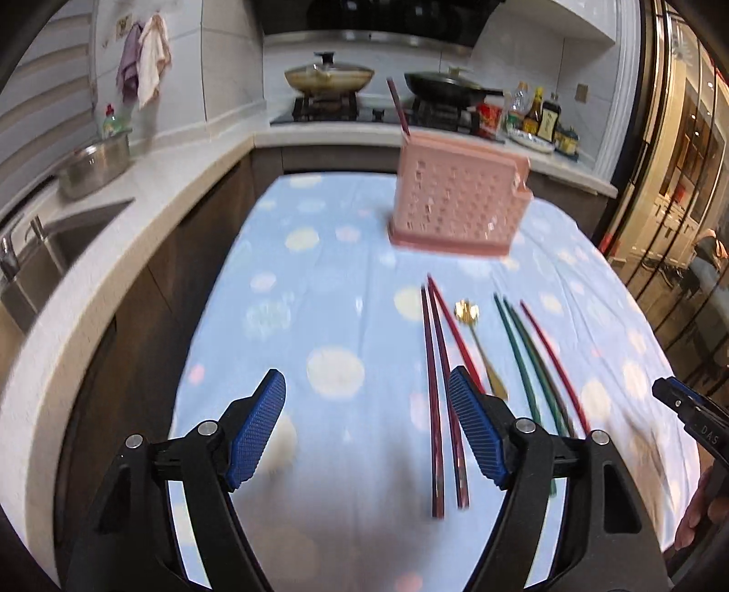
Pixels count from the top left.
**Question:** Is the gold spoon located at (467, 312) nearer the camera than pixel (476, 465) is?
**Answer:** no

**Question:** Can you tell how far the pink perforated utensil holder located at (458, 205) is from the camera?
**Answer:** 0.323 m

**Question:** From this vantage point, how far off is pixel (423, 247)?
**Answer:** 0.367 m

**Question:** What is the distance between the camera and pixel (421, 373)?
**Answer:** 0.239 m

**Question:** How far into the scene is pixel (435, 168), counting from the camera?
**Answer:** 0.290 m

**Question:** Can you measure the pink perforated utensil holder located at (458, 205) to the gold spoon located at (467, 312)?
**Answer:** 0.136 m

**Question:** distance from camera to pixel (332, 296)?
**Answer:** 0.296 m

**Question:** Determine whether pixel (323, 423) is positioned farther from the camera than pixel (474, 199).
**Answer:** no

